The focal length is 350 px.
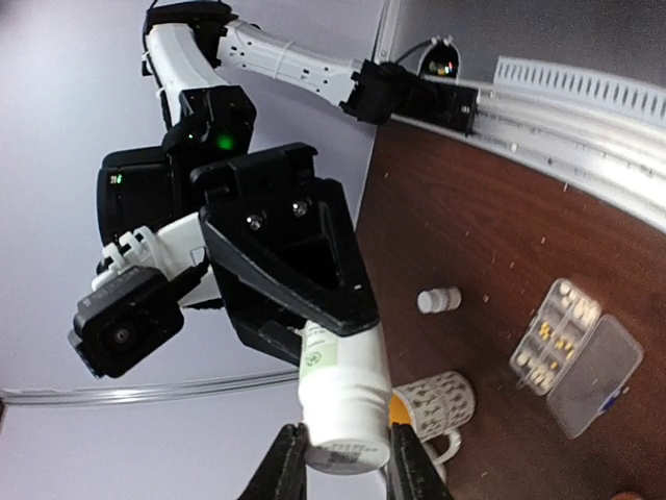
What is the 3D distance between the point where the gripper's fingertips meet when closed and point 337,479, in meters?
0.743

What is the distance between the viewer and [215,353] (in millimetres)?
852

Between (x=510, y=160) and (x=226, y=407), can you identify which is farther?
(x=226, y=407)

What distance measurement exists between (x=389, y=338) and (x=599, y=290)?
0.414 m

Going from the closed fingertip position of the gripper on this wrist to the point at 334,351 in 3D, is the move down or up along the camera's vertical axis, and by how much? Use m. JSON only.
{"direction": "up", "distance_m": 0.025}

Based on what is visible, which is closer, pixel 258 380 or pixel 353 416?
pixel 353 416

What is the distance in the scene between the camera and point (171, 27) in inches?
12.62

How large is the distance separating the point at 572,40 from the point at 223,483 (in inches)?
38.66

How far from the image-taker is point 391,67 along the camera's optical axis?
41.8cm

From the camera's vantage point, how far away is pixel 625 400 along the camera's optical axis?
26.1 cm

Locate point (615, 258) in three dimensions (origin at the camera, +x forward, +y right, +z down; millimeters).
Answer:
(280, 276, -1)

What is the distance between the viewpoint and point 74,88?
44.1 centimetres

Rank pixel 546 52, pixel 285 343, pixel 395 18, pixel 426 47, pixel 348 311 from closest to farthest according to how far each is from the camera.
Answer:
pixel 348 311 → pixel 285 343 → pixel 546 52 → pixel 426 47 → pixel 395 18

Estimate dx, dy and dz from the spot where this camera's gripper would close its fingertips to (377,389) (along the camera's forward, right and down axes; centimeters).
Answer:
(0.2, 0.9, -1.6)

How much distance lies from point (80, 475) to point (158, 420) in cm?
25.9

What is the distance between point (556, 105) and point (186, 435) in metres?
0.968

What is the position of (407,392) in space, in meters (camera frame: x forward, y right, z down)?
(0.436, 0.086, 0.174)

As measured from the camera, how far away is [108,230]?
0.190 metres

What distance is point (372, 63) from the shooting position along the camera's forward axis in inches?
16.29

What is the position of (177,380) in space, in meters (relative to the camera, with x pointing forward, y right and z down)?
(0.838, -0.446, 0.326)

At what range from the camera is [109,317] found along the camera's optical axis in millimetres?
122

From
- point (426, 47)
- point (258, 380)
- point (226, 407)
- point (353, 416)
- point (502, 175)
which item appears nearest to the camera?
point (353, 416)

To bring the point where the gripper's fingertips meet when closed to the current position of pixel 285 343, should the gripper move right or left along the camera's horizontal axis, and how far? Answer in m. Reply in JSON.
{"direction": "left", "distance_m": 0.026}

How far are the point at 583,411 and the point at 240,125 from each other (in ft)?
1.429

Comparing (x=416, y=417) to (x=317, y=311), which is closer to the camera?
(x=317, y=311)

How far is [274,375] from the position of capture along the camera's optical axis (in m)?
0.953

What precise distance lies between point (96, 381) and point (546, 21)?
3.812 feet
